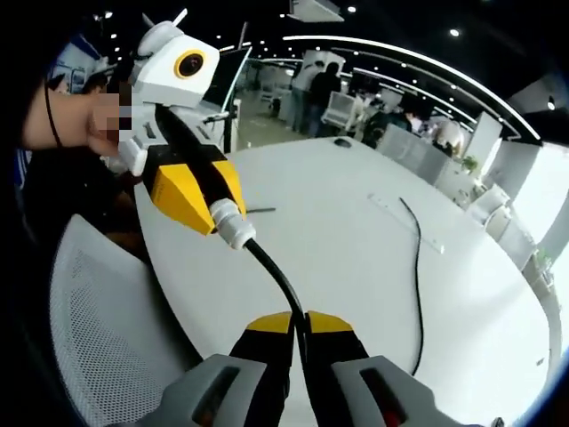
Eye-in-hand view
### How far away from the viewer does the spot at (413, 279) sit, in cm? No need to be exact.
approximately 35 centimetres

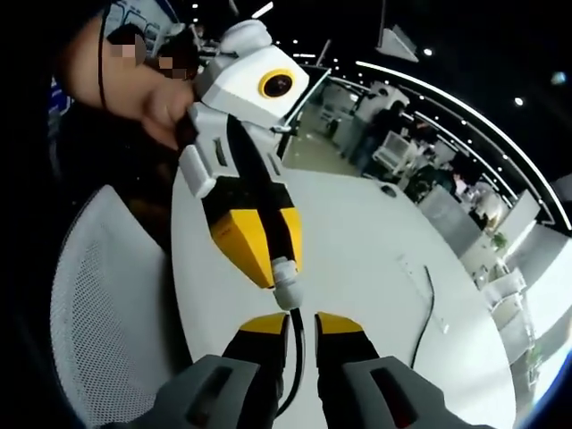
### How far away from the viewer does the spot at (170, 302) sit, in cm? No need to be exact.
approximately 24 centimetres

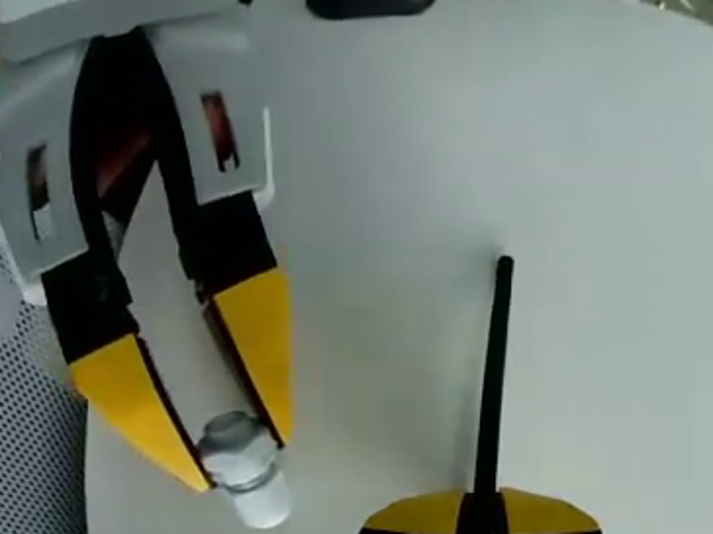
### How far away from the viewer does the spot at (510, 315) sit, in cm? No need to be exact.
approximately 14 centimetres

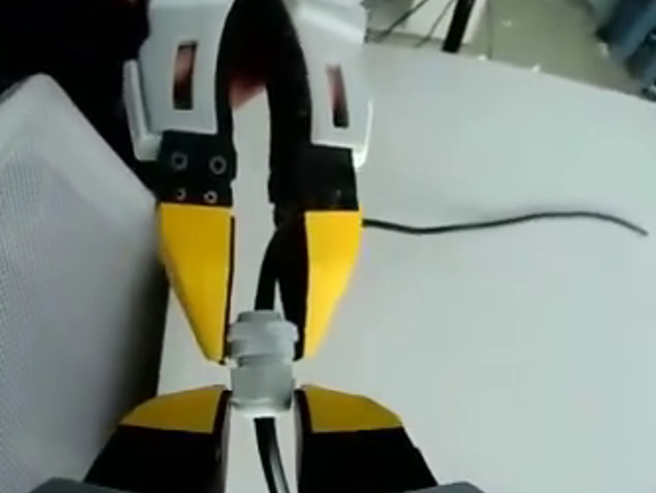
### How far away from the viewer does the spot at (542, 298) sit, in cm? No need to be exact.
approximately 37 centimetres

